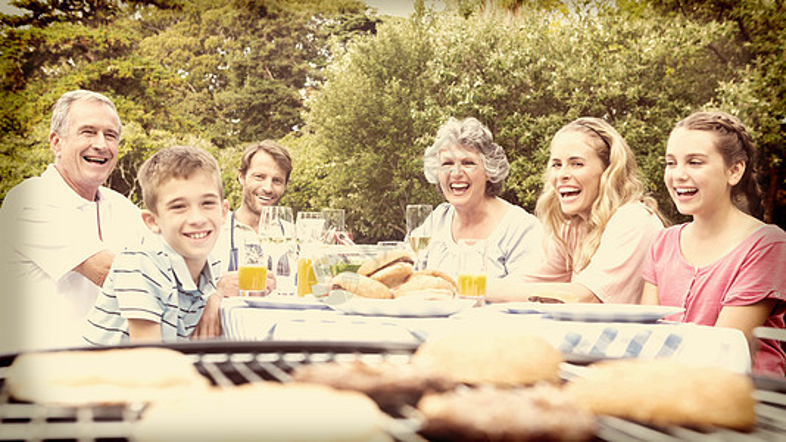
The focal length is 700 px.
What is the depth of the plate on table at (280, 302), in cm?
235.2
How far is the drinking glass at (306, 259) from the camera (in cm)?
283.6
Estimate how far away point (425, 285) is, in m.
2.309
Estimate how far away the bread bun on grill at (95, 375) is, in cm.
83.0
